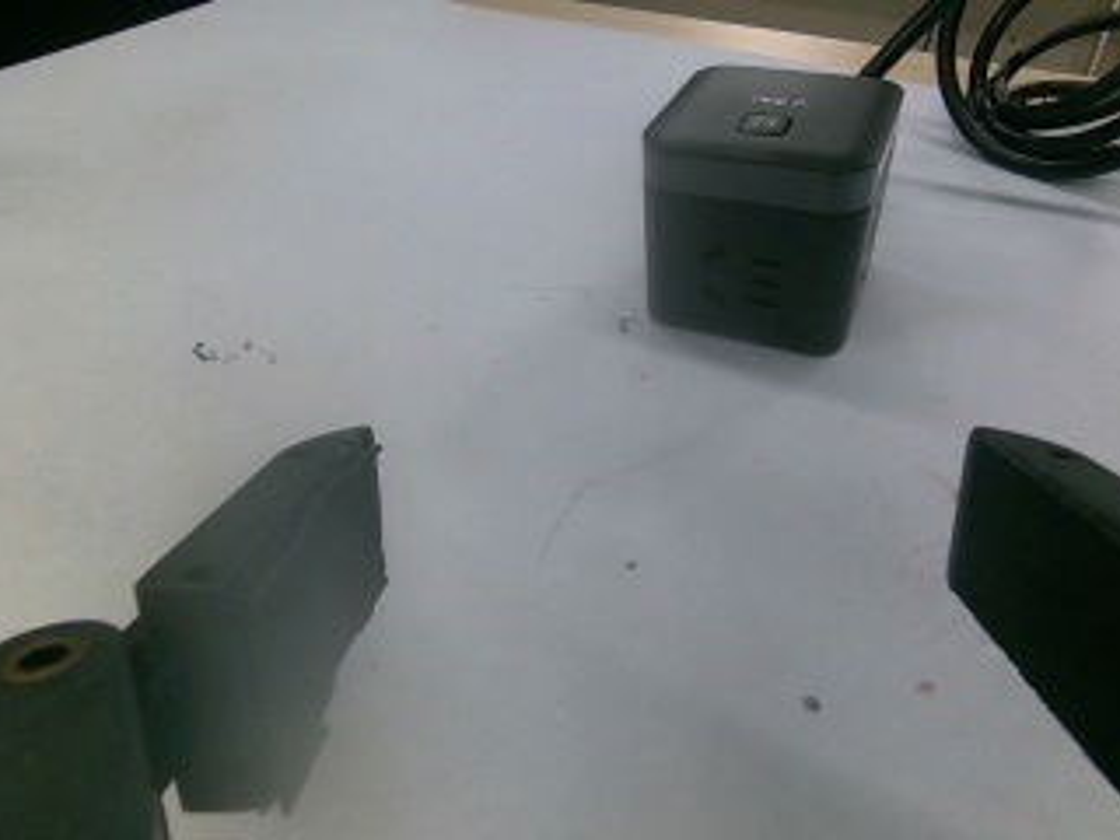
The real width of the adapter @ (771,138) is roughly 5.8 centimetres.
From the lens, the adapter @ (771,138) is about 18.5 centimetres away.
